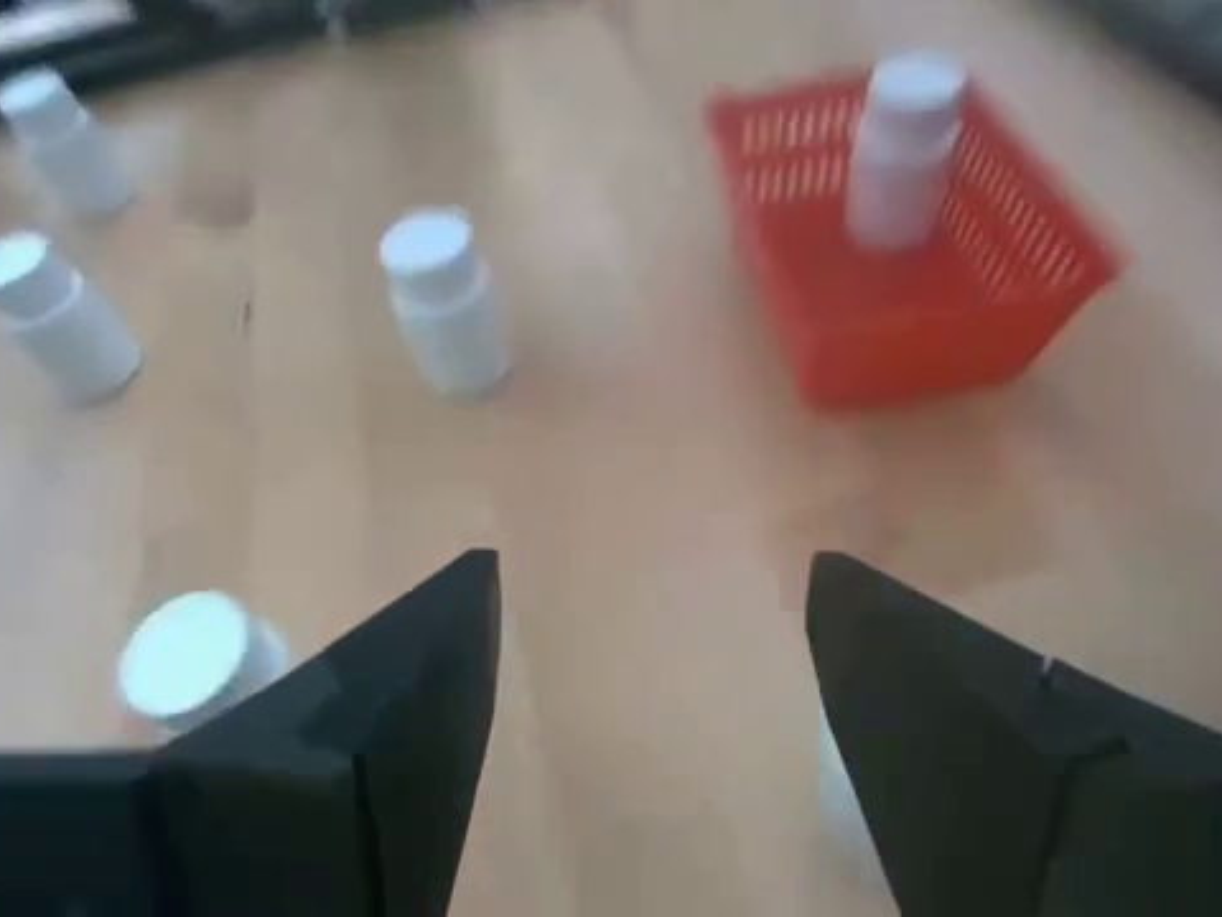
If I want a cropped picture showing the bottle at pixel (x=907, y=138) without the white cap at pixel (x=19, y=271), should I cut from the right or left side?
1. left
2. right
Answer: 1.
Suppose I rotate this shot 90° counterclockwise to make it portrait. Will the bottle at pixel (x=907, y=138) sit lower or higher in the frame than the white cap at pixel (x=19, y=271)?
1. lower
2. higher
Answer: 2.
